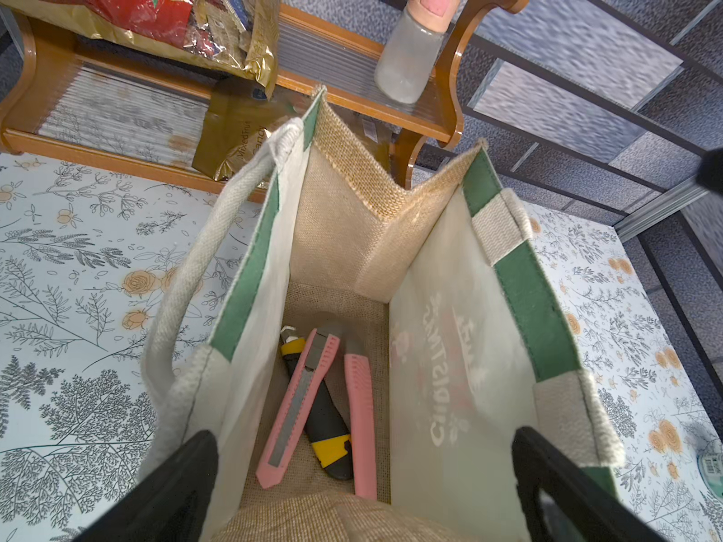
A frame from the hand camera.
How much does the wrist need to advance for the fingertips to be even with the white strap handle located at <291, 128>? 109 millimeters
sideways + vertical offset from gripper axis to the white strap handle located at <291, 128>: left by 36 millimeters, up by 77 millimeters
